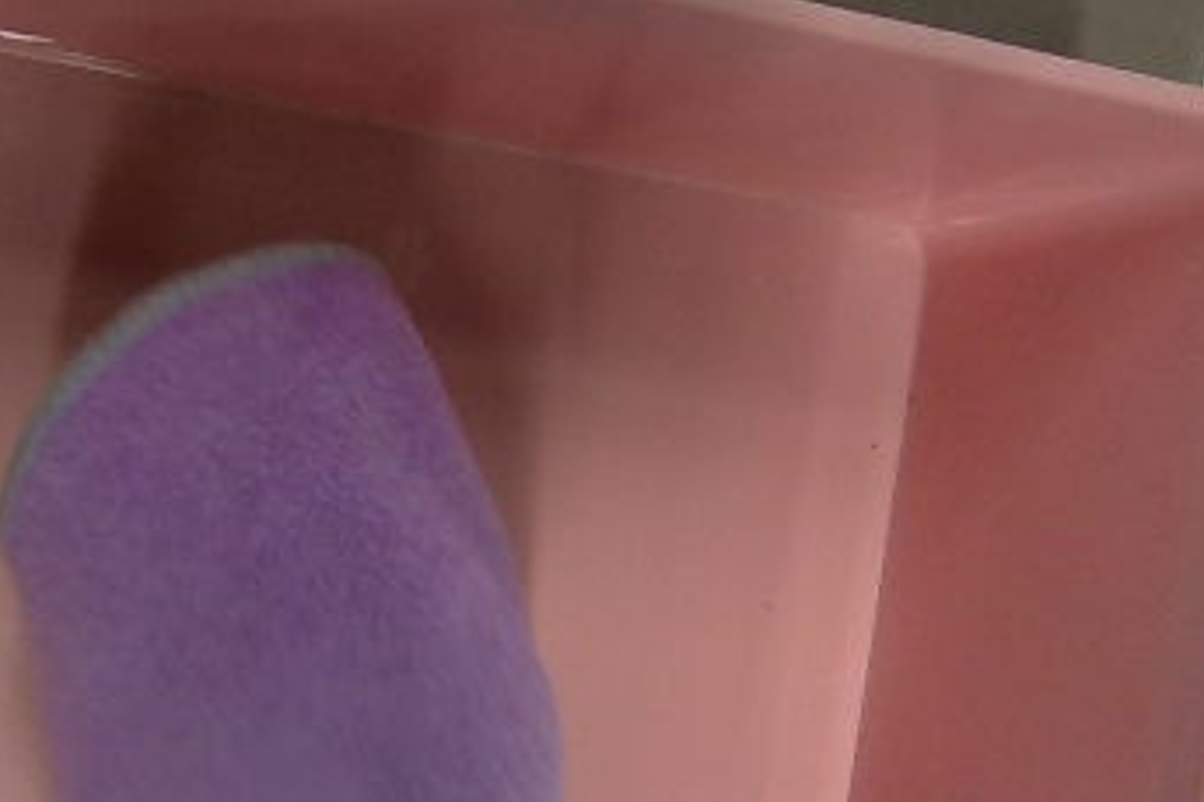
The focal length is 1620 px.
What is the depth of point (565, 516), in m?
0.333
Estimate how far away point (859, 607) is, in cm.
34.6
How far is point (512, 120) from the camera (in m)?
0.312
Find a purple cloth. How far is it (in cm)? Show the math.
Position in the image: (295, 688)
Opposite edges: (49, 742), (553, 737)
Span in the image = √((553 - 49)² + (742 - 737)²) = 504 px
Actual span ≈ 8.7 cm
Depth = focal length × actual span / span in the image = 1620 × 8.7 / 504 = 28.0 cm
